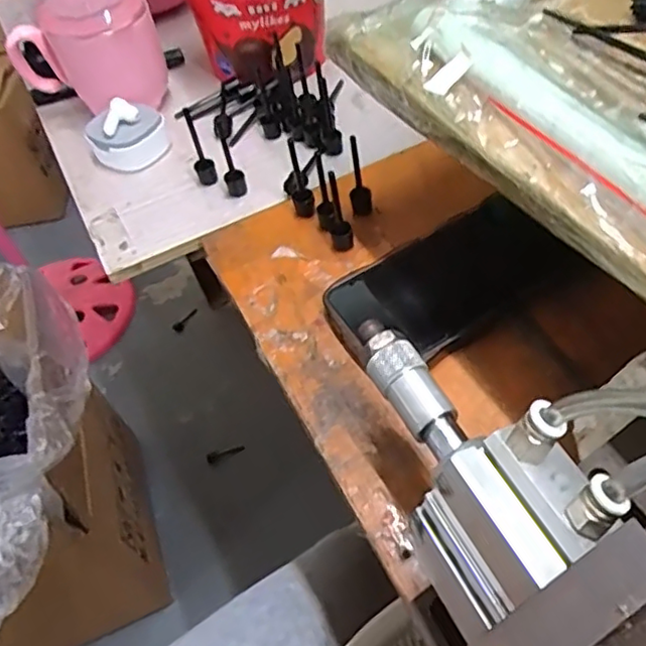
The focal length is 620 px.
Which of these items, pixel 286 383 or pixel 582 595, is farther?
pixel 286 383

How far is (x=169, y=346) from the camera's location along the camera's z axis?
1.318m

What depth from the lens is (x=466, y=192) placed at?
0.424 metres

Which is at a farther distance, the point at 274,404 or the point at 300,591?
the point at 274,404

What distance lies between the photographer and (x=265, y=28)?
1.626 feet

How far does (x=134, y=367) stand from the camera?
51.35 inches

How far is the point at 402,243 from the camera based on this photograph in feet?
1.342

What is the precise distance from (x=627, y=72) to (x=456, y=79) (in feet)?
0.275

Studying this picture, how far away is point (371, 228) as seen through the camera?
42.5 centimetres

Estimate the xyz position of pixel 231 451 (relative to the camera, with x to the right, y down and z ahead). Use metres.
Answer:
(-0.157, 0.224, 1.147)

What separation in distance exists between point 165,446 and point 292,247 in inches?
35.73

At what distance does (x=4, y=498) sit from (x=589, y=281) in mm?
560

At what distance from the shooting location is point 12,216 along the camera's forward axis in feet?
5.092

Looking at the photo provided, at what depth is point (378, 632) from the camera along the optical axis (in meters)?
0.446

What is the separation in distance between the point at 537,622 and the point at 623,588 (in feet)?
0.089

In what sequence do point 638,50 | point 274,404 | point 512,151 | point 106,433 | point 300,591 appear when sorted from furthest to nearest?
point 274,404 → point 106,433 → point 300,591 → point 638,50 → point 512,151

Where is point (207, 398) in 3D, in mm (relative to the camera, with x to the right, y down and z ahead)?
(-222, 144, 1272)

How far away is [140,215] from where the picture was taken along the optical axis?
1.546ft

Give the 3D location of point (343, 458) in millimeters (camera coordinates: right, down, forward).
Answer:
(12, 70, 333)

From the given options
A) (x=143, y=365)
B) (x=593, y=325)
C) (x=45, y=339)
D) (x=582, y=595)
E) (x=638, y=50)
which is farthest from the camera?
(x=143, y=365)

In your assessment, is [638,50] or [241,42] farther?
[241,42]

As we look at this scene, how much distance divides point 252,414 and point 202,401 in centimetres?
12.6

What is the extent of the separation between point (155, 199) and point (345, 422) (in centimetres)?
24.4
